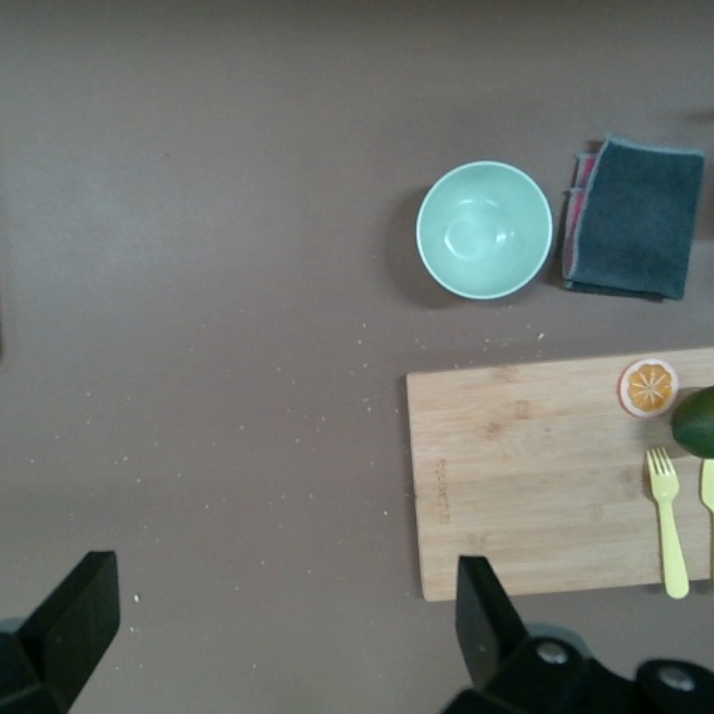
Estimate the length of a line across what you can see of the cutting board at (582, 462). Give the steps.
True size ≈ 23.7 cm
Endpoints: (574, 360), (593, 588)
Size in the image = √((593 − 574)² + (588 − 360)²) = 229 px
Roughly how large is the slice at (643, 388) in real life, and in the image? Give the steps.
True size ≈ 5.7 cm
Endpoints: (619, 388), (679, 388)
Size in the image = 679 − 619 = 60 px
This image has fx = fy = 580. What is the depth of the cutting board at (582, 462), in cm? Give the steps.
Depth = focal length × true size / size in the image = 580 × 23.7 / 229 = 60.0 cm
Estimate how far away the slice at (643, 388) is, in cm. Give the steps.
Depth = focal length × true size / size in the image = 580 × 5.7 / 60 = 55.1 cm
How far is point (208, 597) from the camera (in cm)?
61.4
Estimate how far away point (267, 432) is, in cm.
59.1
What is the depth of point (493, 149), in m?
0.553
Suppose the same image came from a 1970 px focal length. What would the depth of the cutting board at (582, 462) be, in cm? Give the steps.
Depth = focal length × true size / size in the image = 1970 × 23.7 / 229 = 203.9 cm
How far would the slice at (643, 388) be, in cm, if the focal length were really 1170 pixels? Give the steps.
Depth = focal length × true size / size in the image = 1170 × 5.7 / 60 = 111.2 cm
